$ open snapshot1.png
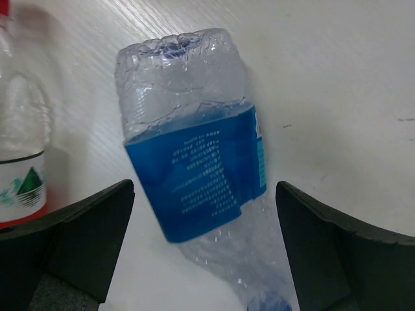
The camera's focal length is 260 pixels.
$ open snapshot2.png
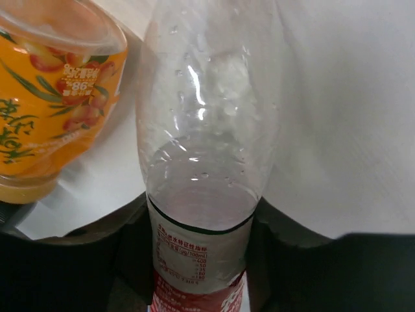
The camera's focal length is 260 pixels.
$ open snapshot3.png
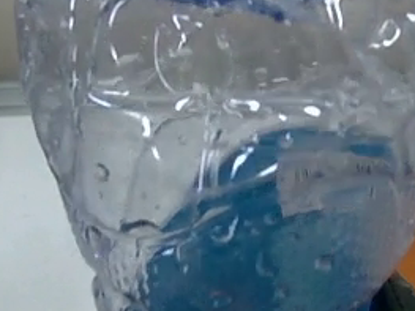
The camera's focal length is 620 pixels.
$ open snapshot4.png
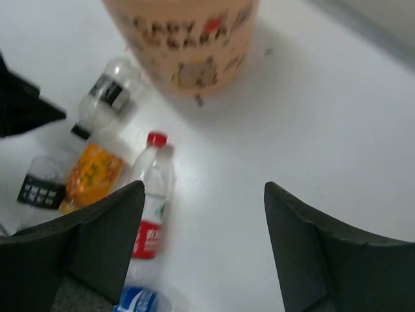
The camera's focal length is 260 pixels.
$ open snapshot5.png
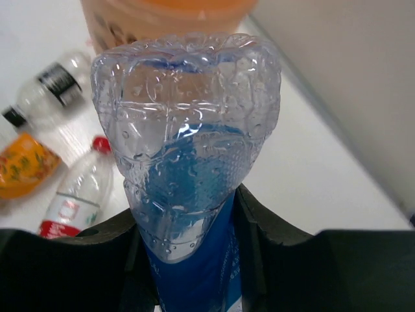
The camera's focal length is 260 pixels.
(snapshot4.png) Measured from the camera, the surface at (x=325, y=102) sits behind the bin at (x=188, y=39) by 153 millimeters.
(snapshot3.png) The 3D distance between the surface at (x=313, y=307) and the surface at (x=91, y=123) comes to 38 millimeters.
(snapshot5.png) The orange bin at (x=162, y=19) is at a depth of 252 millimeters.
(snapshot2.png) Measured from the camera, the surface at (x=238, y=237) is 104 millimeters away.
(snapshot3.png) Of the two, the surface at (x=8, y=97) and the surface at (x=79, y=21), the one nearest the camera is the surface at (x=79, y=21).
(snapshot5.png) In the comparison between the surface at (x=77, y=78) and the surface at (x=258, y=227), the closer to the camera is the surface at (x=258, y=227).
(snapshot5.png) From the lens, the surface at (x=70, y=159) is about 410 millimeters away.
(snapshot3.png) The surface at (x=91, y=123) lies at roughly 83 millimeters from the camera.
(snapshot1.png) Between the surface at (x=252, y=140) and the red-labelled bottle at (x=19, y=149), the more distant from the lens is the red-labelled bottle at (x=19, y=149).
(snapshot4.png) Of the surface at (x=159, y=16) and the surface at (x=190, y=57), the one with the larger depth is the surface at (x=190, y=57).
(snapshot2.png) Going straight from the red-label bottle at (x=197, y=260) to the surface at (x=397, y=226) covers 123 millimeters.
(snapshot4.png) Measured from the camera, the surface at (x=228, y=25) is 307 millimeters away.
